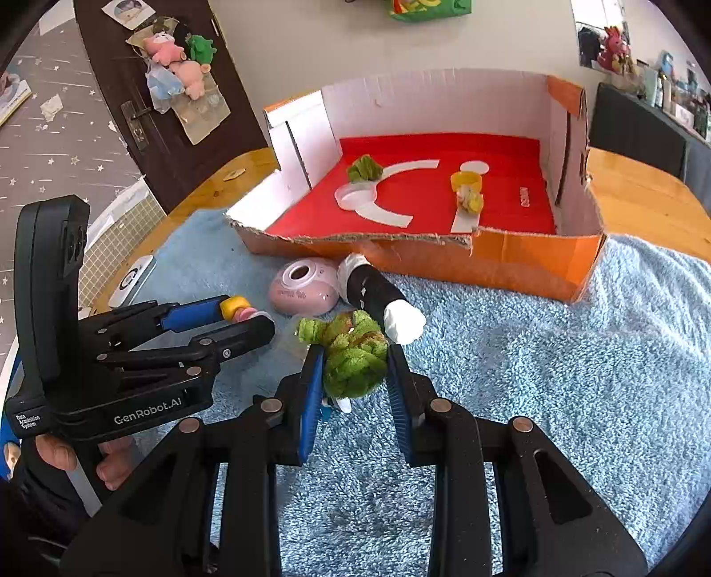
**depth of the spot at pixel (x=282, y=495)
1. 60 mm 2. 106 mm**
2

**In three-dimensional space, how far apart are the spot at pixel (x=477, y=156) and the spot at pixel (x=371, y=226)?
1. 744 mm 2. 1577 mm 3. 165 mm 4. 351 mm**
3

**Work out how far the spot at pixel (x=212, y=370) is from the spot at pixel (x=309, y=258).
1. 102 mm 2. 56 mm 3. 185 mm**
1

**How much more depth does the spot at pixel (x=554, y=120) have than the spot at pixel (x=212, y=370)?
1. 61 mm 2. 101 mm**
1

